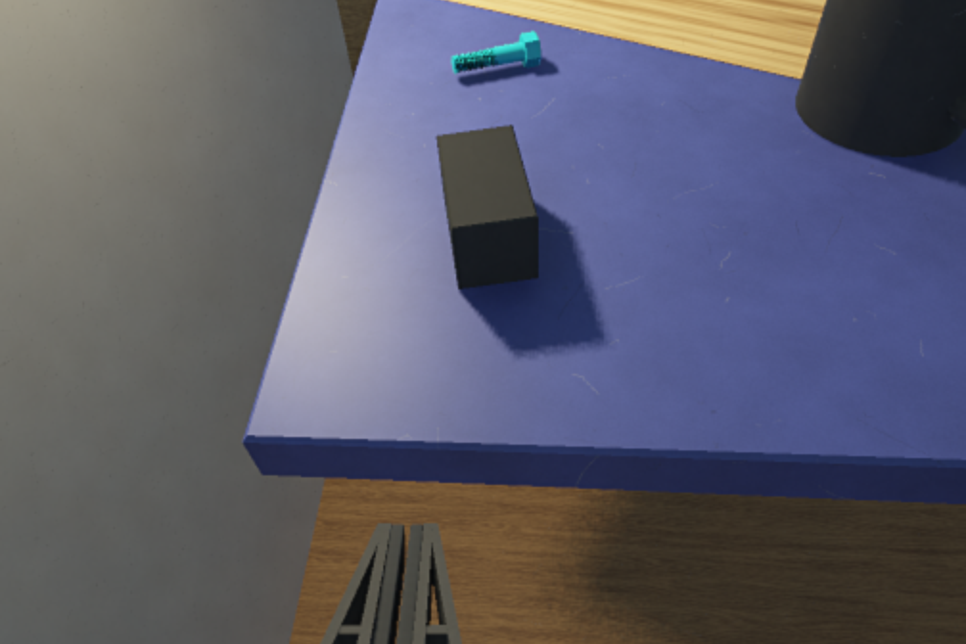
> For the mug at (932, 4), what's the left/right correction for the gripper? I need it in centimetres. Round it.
Maybe 19 cm right.
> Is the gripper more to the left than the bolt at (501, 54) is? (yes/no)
yes
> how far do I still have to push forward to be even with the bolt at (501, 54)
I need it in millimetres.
304 mm.
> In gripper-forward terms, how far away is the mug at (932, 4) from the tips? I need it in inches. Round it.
7 in or so.
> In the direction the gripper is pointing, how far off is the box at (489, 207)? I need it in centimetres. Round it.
Around 17 cm forward.
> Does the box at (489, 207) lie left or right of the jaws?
Right, I think.
